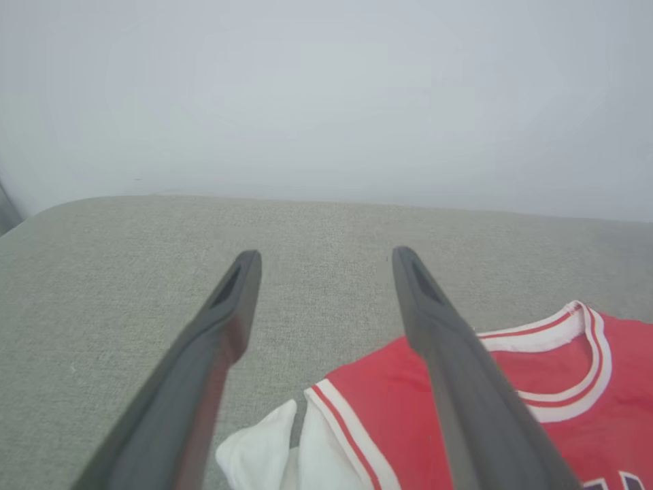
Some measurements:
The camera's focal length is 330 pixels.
What is the Euclidean distance between pixel (373, 315) and the garment seen at (555, 395)? I need it in metres.
Answer:
0.137 m.
How much extra depth does pixel (411, 147) have over the garment seen at (555, 395)? I need it in metres.
Answer:
0.353 m.
Pixel (86, 161): less than 0.3 m from camera?
Answer:
No.
Can you see whether pixel (88, 279) or pixel (286, 141) is farther from the camera?
Answer:
Pixel (286, 141).
